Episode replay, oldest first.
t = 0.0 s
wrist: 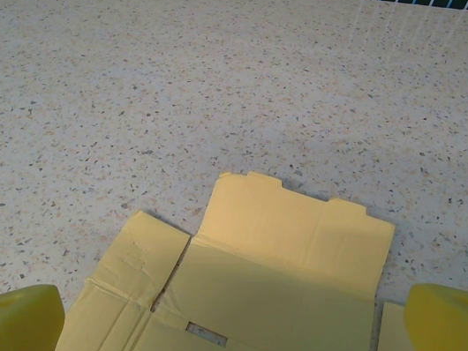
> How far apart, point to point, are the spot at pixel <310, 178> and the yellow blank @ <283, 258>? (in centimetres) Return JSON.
{"answer_cm": 6.2}
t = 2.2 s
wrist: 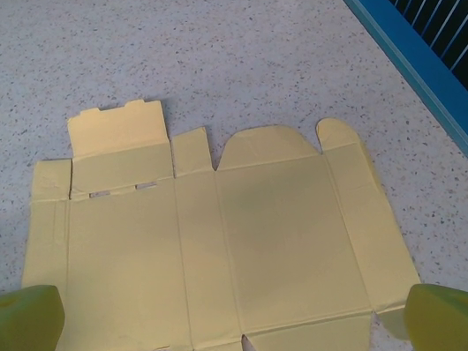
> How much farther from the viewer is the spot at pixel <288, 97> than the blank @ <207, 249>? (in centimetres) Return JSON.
{"answer_cm": 6.3}
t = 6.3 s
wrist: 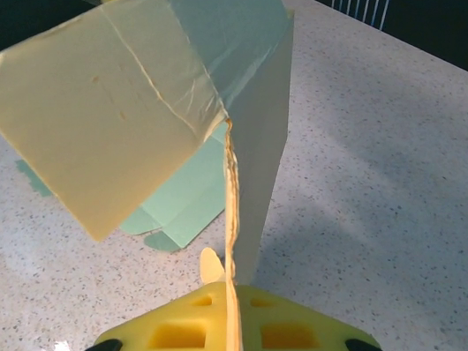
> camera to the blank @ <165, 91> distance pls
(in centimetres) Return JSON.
{"answer_cm": 8.2}
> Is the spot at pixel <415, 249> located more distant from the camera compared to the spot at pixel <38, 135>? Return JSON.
{"answer": true}
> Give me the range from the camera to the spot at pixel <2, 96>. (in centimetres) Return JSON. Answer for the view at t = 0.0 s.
{"answer_cm": 26.6}
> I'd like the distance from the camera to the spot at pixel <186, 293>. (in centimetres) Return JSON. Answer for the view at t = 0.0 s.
{"answer_cm": 17.3}
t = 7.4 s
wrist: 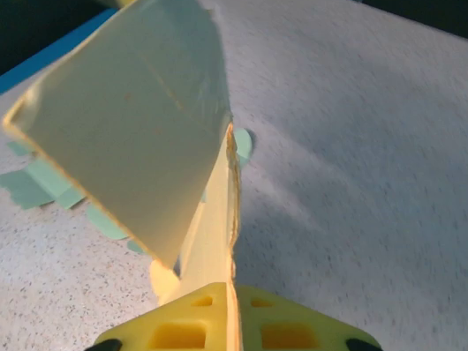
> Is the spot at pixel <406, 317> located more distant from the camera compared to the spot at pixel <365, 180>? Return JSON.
{"answer": false}
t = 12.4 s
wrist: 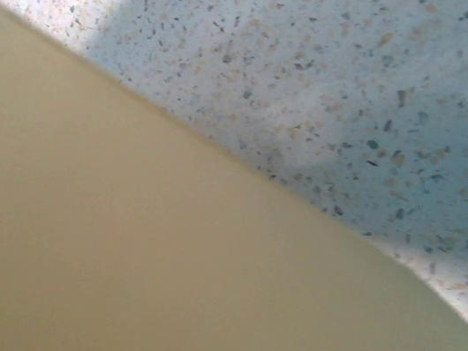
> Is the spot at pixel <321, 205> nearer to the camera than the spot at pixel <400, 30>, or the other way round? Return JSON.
{"answer": "spot at pixel <400, 30>"}
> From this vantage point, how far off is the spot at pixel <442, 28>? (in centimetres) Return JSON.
{"answer_cm": 9.1}
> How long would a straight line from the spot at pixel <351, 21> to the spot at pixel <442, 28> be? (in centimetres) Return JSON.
{"answer_cm": 2.5}
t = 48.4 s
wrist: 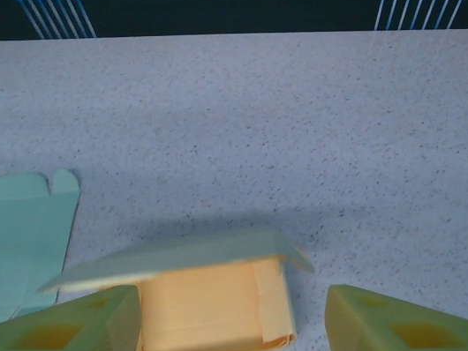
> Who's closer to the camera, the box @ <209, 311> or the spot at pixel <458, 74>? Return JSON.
{"answer": "box @ <209, 311>"}
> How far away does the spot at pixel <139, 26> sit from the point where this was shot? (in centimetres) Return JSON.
{"answer_cm": 61.5}
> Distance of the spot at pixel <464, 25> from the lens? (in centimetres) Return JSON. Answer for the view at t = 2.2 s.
{"answer_cm": 33.2}
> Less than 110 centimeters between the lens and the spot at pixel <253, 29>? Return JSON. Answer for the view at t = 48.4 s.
{"answer": true}
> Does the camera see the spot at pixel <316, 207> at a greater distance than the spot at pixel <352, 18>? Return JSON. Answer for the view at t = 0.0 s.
{"answer": false}
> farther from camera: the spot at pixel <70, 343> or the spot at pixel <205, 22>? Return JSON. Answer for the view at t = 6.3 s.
{"answer": "spot at pixel <70, 343>"}
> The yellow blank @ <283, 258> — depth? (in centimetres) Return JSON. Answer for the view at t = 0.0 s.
{"answer_cm": 18.5}
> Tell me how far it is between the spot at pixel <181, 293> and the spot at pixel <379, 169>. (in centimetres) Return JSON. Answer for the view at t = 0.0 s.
{"answer_cm": 15.0}
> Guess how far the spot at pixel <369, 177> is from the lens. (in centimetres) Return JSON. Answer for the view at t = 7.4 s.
{"answer_cm": 38.3}
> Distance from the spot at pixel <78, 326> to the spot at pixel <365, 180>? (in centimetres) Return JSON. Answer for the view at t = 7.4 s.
{"answer_cm": 34.2}
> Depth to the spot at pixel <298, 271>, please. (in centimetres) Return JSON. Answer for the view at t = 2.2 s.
{"answer_cm": 28.1}
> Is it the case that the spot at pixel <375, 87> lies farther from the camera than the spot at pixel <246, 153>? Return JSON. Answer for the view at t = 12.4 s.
{"answer": false}
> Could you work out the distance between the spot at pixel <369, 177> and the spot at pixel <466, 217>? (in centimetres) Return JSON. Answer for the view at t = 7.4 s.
{"answer_cm": 9.7}
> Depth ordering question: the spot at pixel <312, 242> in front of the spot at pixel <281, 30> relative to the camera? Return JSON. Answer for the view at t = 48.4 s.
{"answer": true}
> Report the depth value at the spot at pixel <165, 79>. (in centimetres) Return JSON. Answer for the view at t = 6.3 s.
{"answer_cm": 8.2}
